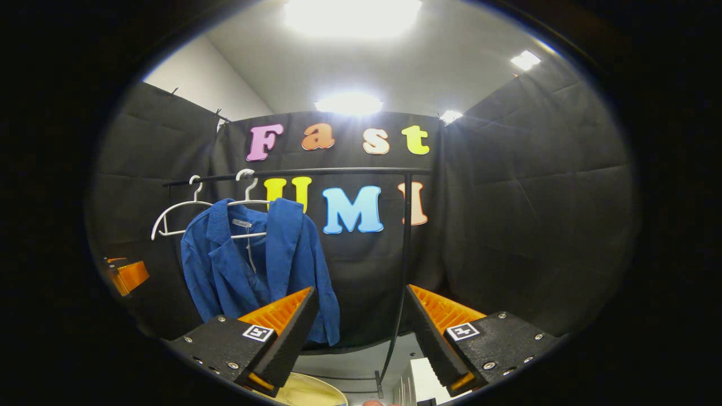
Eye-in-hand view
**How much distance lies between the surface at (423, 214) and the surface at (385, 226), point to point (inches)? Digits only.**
12

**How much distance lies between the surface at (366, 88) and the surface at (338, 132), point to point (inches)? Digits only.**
88

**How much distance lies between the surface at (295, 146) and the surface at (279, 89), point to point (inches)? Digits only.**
103

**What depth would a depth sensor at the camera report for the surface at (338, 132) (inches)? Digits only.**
45

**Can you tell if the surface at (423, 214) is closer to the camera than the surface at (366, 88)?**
yep

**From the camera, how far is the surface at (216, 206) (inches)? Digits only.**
13

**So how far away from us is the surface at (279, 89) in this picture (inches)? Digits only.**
94

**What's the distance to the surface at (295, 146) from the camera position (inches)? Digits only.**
45

